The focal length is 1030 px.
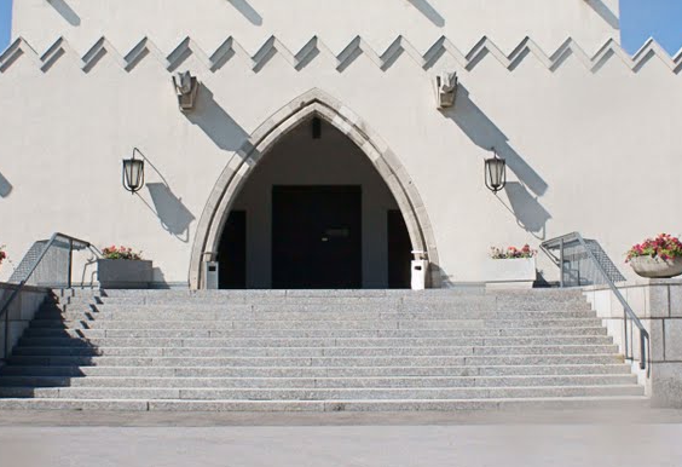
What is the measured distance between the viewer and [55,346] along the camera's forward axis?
1378cm

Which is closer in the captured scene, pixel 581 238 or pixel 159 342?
pixel 159 342

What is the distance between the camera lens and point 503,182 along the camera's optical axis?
59.6ft

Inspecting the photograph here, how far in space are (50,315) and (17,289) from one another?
1.17m

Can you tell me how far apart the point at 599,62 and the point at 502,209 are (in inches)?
129

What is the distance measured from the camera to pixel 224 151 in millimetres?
18425

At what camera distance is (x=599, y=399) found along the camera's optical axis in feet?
40.3

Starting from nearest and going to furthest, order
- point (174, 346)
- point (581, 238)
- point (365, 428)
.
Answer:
point (365, 428)
point (174, 346)
point (581, 238)

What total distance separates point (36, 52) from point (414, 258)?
7791 mm

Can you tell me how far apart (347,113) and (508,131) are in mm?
2906

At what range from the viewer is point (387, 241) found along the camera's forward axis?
22074 millimetres

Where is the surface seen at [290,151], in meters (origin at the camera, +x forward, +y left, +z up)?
(22.34, 1.09, 1.77)

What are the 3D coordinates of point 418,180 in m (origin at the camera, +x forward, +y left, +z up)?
(18.45, -1.39, 0.94)

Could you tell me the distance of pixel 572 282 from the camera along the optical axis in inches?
684

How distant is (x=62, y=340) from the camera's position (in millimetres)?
13910

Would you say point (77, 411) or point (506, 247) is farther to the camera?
point (506, 247)

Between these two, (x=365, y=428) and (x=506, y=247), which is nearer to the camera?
(x=365, y=428)

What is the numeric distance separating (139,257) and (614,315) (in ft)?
27.0

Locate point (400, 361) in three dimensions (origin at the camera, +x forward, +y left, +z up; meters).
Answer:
(13.33, -0.76, -1.62)

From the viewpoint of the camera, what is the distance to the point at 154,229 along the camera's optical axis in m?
18.2

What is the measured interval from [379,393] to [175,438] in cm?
332

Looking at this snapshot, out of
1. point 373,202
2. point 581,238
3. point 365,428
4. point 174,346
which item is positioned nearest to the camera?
point 365,428

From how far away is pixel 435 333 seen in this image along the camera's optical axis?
14147 mm
